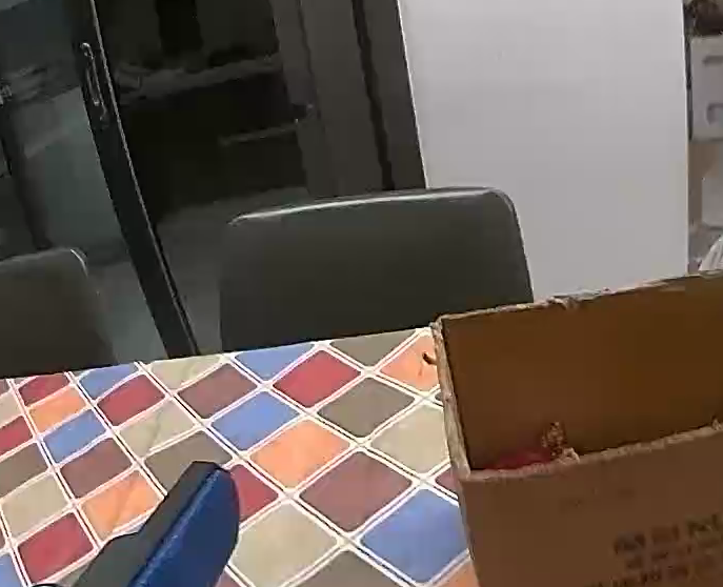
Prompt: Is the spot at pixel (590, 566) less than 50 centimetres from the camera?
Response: Yes.

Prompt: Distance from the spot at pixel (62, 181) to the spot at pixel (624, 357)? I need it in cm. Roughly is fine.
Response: About 158 centimetres.

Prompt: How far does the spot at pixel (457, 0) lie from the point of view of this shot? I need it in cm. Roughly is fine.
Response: About 118 centimetres.

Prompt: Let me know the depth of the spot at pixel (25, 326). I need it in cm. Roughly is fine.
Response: About 84 centimetres.

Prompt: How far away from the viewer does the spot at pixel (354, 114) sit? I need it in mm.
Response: About 1458 millimetres.

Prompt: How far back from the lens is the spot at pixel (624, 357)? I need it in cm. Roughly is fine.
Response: About 39 centimetres.

